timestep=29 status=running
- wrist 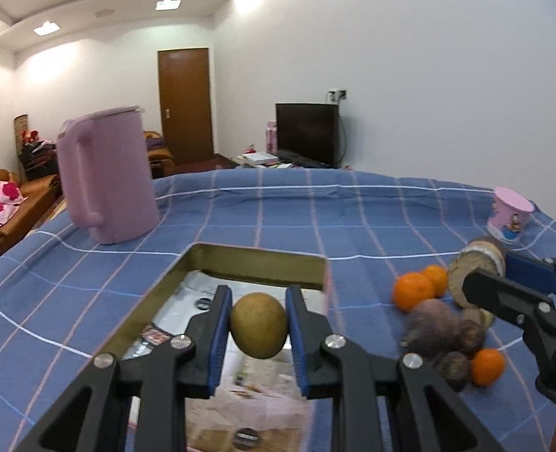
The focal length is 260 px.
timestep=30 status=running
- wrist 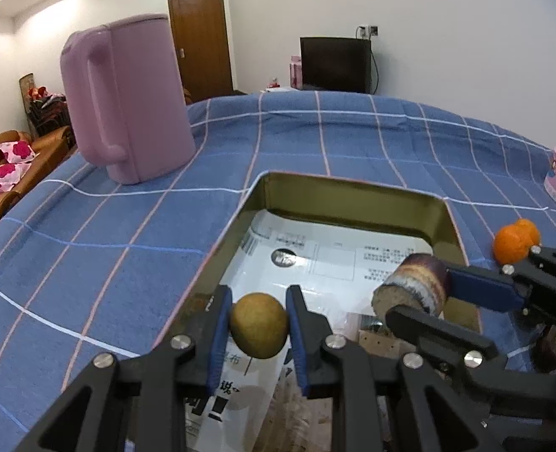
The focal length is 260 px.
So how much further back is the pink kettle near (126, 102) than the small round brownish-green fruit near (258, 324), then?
about 0.136 meters
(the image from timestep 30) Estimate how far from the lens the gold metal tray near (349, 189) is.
about 0.191 meters
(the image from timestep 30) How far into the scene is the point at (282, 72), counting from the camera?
about 2.466 meters
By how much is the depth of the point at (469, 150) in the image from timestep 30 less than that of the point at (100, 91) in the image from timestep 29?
2.568 meters
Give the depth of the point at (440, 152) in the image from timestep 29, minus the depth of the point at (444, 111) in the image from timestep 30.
0.739 meters
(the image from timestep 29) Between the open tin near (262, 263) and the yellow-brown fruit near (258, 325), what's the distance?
about 0.173 meters
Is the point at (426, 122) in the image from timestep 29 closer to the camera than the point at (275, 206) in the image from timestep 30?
no
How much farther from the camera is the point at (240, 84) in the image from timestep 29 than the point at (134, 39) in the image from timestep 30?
2.751 meters
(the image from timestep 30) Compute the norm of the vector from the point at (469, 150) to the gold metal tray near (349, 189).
about 0.314 meters
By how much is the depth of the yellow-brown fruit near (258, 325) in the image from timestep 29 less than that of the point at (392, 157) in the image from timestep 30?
0.226 meters
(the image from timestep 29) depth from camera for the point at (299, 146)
about 1.946 meters
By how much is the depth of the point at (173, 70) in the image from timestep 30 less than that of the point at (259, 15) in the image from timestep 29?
1.866 meters
